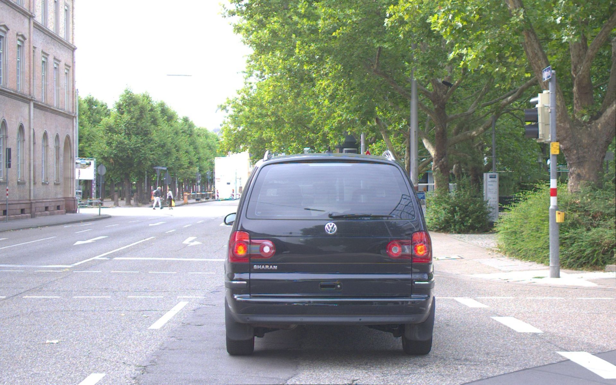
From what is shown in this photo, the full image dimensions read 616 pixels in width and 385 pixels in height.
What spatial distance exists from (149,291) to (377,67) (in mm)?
29298

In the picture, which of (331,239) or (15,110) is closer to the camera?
(331,239)

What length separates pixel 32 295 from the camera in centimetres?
1558

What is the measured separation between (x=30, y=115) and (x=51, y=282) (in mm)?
36933

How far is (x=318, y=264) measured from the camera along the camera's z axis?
834 cm

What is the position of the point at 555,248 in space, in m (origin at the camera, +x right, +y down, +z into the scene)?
(4.69, 1.11, 20.64)

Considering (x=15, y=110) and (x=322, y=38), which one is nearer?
(x=322, y=38)

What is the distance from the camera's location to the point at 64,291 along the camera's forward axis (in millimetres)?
16171

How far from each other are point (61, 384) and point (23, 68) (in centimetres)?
4553

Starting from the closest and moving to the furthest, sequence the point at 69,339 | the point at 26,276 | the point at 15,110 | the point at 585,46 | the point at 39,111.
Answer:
the point at 69,339 < the point at 26,276 < the point at 585,46 < the point at 15,110 < the point at 39,111

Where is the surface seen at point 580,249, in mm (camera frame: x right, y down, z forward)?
(4968, 1088, 19902)

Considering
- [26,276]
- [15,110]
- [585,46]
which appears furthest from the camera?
[15,110]

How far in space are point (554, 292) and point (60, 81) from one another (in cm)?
4814

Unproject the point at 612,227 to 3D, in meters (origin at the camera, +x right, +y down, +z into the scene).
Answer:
(5.57, 0.70, 20.00)

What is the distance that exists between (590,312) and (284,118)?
58.9 metres

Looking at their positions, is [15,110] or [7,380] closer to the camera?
[7,380]

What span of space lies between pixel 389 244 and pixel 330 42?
30.5 metres

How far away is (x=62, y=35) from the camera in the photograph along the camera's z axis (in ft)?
201

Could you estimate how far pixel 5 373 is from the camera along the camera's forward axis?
28.5ft

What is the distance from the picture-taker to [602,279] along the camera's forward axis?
18367 millimetres

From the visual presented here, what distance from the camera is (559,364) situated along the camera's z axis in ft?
29.6

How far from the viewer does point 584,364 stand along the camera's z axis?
355 inches

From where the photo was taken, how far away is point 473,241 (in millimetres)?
30540
